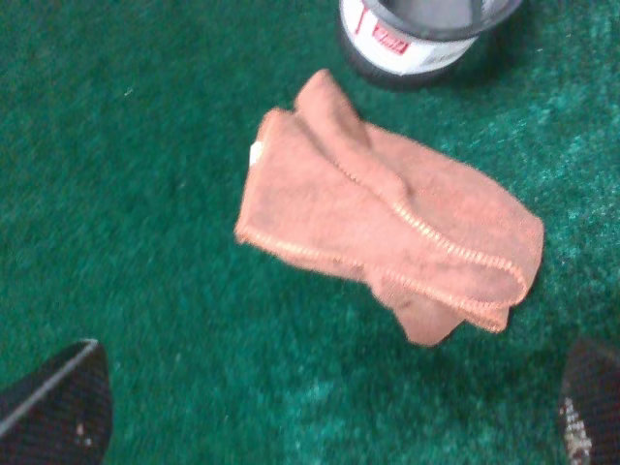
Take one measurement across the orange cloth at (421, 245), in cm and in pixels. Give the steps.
True size ~ 16.4 cm
Edges: (257, 139), (514, 306)
Size in pixels = sqrt((514 - 257)**2 + (306 - 139)**2) = 306 px
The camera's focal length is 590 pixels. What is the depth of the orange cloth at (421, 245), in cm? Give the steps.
Depth = focal length * true size / size in pixels = 590 * 16.4 / 306 = 31.6 cm
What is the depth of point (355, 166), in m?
0.313
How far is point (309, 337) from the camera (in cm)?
33.0
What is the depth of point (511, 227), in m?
0.324
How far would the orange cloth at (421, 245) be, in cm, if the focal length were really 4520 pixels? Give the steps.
Depth = focal length * true size / size in pixels = 4520 * 16.4 / 306 = 242.2 cm
